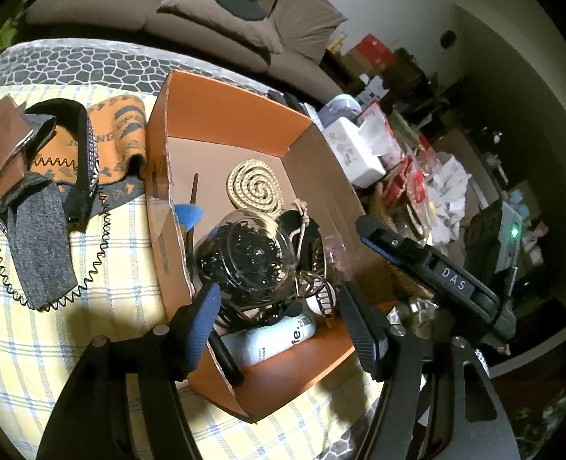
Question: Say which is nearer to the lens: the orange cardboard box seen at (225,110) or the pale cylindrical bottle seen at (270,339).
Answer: pale cylindrical bottle

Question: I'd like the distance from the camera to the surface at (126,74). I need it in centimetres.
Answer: 24.3

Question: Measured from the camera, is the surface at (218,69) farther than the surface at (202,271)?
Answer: Yes.

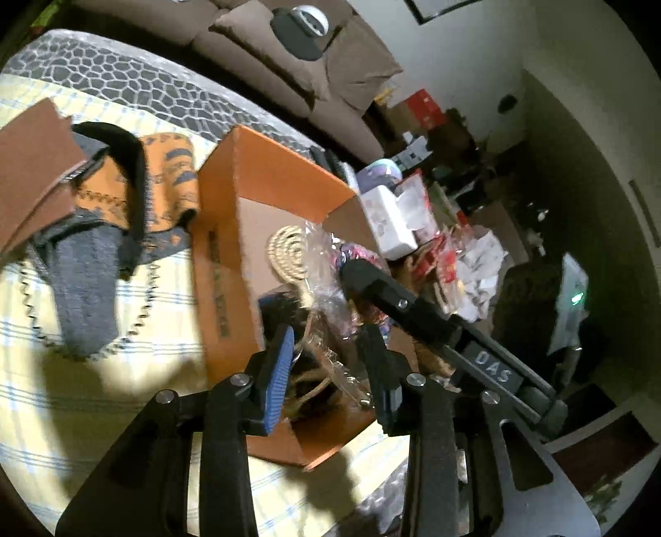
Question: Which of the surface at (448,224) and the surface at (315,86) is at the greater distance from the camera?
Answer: surface at (315,86)

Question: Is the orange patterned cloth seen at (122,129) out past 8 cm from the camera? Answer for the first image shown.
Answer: Yes.

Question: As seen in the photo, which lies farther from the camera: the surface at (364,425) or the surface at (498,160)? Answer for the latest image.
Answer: surface at (498,160)

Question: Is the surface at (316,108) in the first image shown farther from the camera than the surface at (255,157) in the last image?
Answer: Yes.

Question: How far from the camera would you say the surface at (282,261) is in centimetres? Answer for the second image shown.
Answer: 31.6

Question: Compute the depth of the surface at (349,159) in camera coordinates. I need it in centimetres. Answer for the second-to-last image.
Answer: 50.2

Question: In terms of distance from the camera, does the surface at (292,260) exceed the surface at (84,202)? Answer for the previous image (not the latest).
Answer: Yes.

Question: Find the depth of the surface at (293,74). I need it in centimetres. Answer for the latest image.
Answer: 75.2

